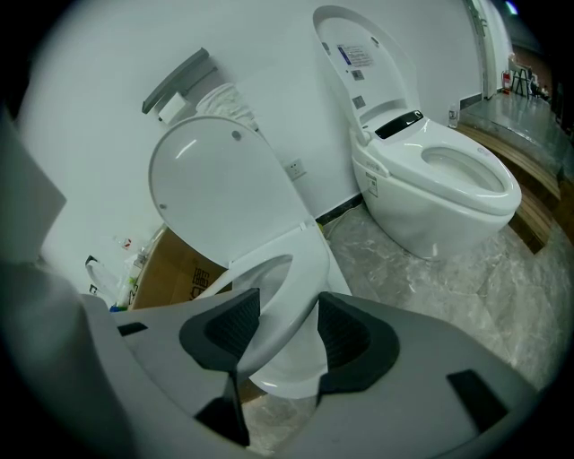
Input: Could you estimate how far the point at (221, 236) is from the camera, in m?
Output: About 0.370 metres.
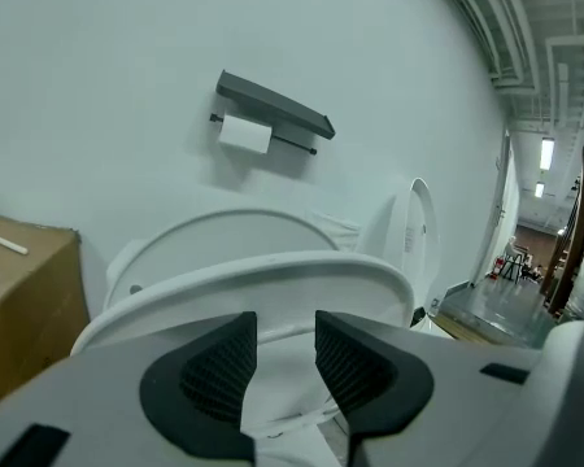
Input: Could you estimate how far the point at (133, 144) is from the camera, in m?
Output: About 0.317 metres.
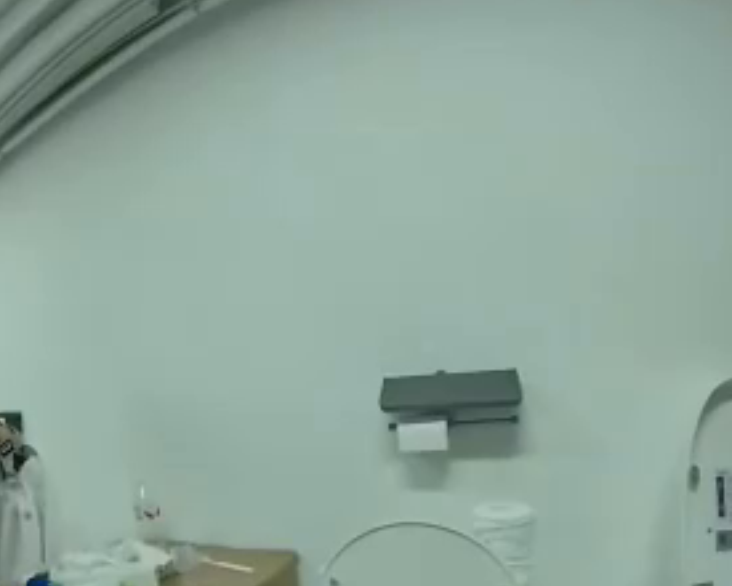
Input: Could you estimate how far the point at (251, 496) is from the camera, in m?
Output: About 0.906 metres.
